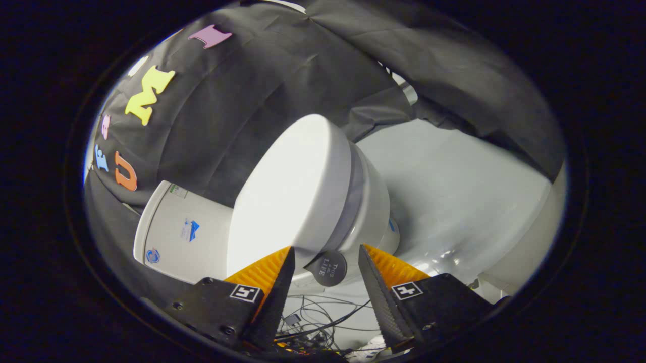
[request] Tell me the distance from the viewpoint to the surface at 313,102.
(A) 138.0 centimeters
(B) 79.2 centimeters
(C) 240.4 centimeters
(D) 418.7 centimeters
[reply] B
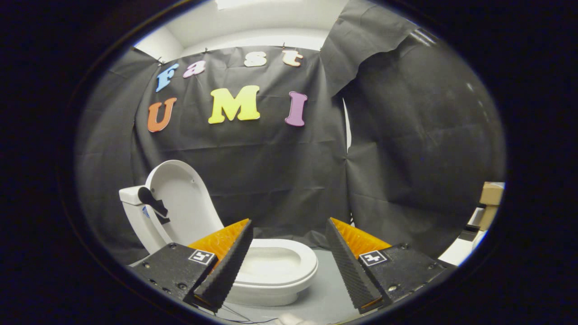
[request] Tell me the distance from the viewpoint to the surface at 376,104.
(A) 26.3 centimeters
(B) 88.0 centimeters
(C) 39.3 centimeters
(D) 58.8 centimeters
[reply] D
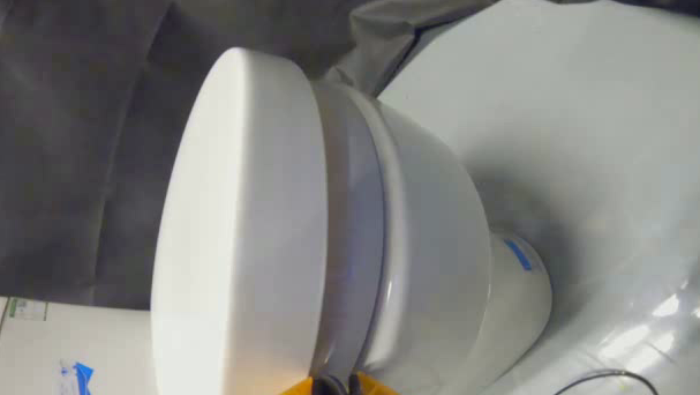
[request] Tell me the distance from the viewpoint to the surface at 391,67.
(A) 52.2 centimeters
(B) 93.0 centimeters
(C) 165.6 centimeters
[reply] B
